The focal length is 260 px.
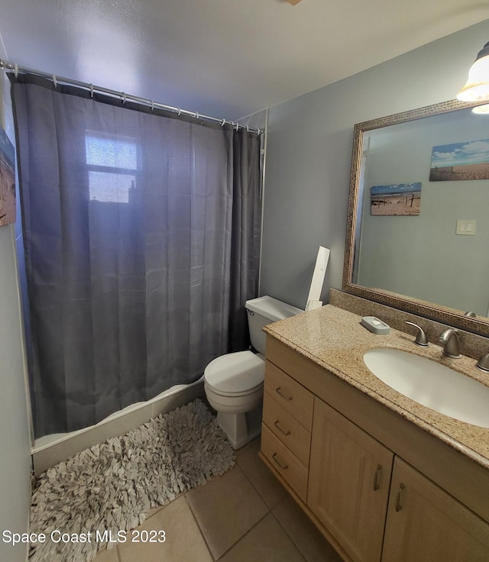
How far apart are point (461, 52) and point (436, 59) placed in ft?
0.27

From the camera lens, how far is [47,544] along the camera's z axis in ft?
3.70

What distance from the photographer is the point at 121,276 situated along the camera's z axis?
1551 millimetres

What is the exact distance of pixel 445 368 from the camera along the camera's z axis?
39.2 inches

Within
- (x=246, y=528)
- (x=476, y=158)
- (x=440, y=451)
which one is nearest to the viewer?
(x=440, y=451)

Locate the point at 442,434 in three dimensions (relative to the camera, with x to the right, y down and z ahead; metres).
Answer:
(0.50, 0.39, 0.67)

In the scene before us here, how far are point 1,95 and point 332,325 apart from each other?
5.84 feet

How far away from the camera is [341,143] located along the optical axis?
4.83 feet

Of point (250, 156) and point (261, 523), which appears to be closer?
point (261, 523)

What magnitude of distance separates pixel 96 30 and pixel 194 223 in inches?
38.1

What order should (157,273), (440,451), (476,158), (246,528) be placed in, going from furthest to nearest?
(157,273) > (246,528) > (476,158) > (440,451)

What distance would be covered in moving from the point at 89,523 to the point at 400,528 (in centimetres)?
129

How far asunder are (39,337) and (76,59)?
4.65 feet

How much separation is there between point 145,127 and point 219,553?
6.97 ft

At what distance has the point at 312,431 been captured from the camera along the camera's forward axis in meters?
1.07

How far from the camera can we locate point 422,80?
1143 millimetres

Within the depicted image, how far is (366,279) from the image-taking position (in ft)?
4.66

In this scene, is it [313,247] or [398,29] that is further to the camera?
[313,247]

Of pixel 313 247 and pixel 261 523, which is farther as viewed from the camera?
pixel 313 247

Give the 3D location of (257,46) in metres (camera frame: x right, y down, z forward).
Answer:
(0.06, -1.03, 1.17)

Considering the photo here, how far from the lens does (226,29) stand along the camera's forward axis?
41.9 inches

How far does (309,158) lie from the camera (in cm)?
166

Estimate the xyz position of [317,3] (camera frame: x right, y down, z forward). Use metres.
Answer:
(0.26, -0.97, 0.93)
